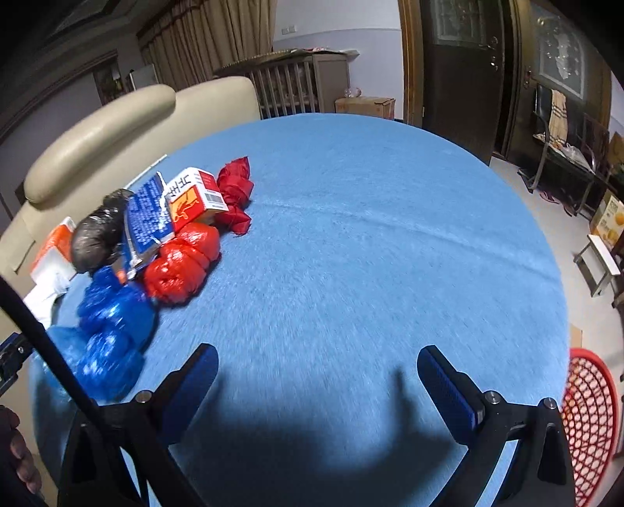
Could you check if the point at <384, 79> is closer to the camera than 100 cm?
No.
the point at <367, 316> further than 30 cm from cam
No.
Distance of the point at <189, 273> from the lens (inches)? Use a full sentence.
The z-distance from the camera to the point at <189, 273> is 6.5 in.
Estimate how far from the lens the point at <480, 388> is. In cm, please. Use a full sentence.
The point at <480, 388> lies at roughly 11.2 cm from the camera.
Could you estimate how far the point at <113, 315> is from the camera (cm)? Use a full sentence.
The z-distance from the camera to the point at <113, 315> is 12.0 cm.
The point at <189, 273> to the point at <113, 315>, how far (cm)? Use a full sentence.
The point at <189, 273> and the point at <113, 315> are 6.9 cm apart.
